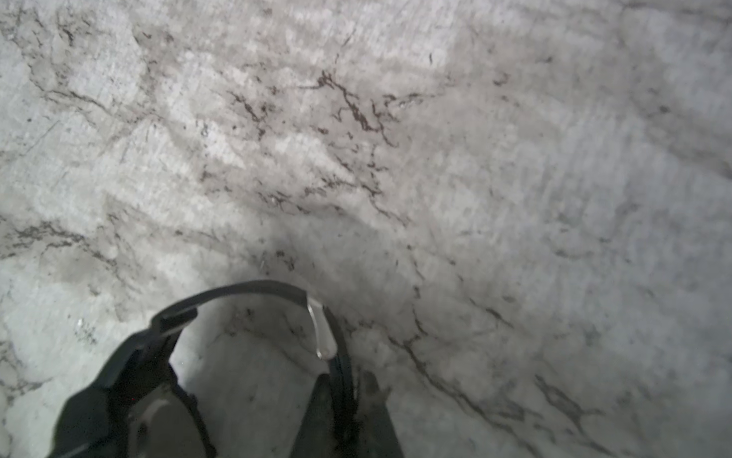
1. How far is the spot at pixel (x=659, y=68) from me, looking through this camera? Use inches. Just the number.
3.6
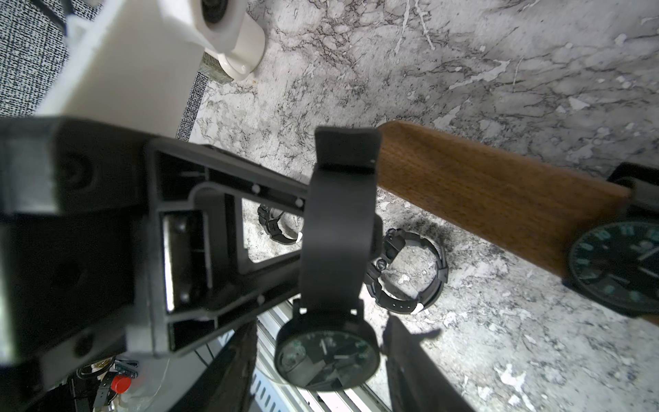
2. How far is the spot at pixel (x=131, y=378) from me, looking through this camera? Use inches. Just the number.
22.1
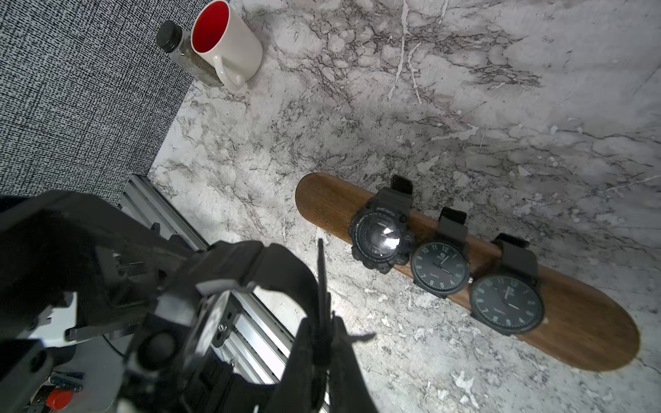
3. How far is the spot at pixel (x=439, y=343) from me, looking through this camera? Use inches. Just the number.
9.6
